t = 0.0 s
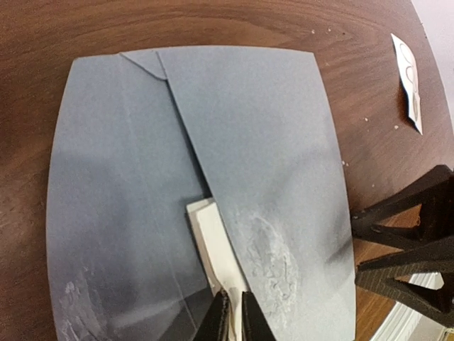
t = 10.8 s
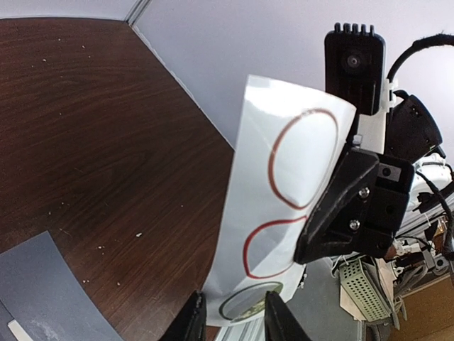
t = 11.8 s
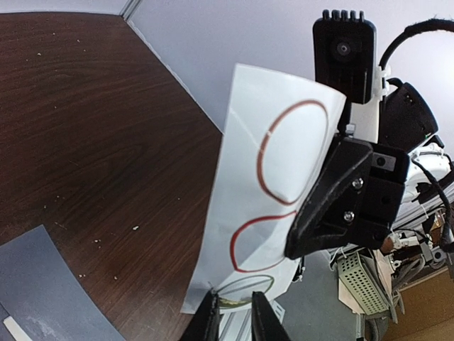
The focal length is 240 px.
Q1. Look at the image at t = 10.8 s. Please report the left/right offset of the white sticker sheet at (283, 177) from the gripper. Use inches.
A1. right 0.5

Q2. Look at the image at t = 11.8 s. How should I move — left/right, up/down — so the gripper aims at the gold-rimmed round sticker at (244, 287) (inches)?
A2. right 0.1, up 0.3

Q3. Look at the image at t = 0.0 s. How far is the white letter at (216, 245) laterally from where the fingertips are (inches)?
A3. left 0.3

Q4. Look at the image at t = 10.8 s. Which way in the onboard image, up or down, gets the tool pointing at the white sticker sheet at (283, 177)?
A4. up

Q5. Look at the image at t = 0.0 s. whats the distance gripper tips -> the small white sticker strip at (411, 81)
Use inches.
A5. 11.2

